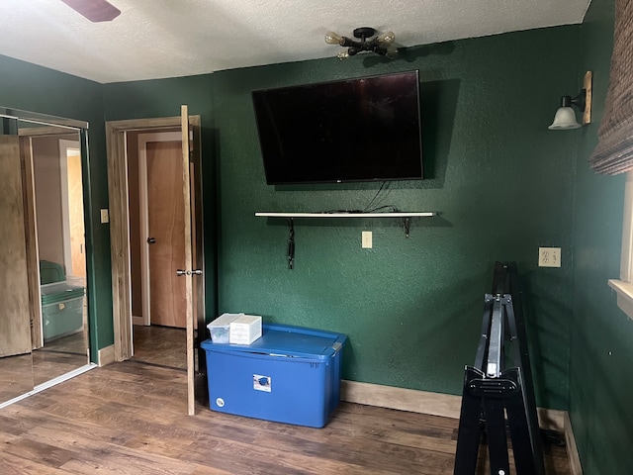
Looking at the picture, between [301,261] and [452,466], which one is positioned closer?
[452,466]

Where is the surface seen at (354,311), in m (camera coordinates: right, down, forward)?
(0.26, 0.50, 3.10)

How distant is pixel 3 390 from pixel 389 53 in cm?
342

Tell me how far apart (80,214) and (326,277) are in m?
2.07

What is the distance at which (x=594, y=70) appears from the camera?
2066 mm

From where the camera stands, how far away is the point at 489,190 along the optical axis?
274cm

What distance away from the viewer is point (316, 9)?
2256 millimetres

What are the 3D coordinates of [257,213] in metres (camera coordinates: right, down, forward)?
(-0.41, -0.17, 3.17)

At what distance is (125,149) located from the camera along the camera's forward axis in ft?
12.7

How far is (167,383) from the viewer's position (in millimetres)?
3469

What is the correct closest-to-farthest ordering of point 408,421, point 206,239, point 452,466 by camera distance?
point 452,466, point 408,421, point 206,239

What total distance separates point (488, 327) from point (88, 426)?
249 cm

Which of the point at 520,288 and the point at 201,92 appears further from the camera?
the point at 201,92

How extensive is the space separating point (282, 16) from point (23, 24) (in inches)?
55.6

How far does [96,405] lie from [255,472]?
1.42m

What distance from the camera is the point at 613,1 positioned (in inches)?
65.9

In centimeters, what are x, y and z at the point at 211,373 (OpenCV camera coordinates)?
(-70, 90, 301)

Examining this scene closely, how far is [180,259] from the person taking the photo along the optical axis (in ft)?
15.7

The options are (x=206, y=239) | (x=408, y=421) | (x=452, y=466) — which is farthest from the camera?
(x=206, y=239)

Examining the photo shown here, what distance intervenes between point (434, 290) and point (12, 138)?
3.04 metres

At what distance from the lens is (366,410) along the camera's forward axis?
304 centimetres

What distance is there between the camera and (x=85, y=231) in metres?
3.66

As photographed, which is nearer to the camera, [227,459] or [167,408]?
[227,459]
